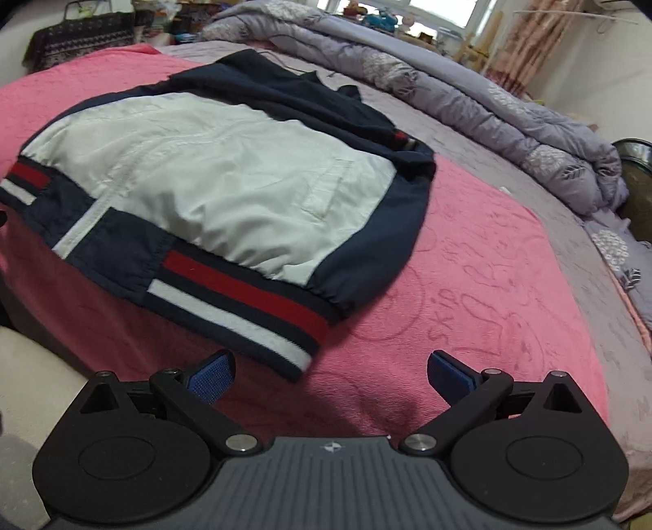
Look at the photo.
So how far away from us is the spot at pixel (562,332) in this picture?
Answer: Roughly 9.9 inches.
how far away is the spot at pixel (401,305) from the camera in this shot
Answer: Roughly 8.0 inches.
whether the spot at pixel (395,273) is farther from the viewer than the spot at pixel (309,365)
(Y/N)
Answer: Y.
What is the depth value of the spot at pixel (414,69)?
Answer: Roughly 32.5 inches.
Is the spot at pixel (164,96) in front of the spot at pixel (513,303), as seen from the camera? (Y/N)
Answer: N.
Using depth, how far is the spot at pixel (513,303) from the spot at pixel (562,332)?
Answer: Roughly 3.1 inches.
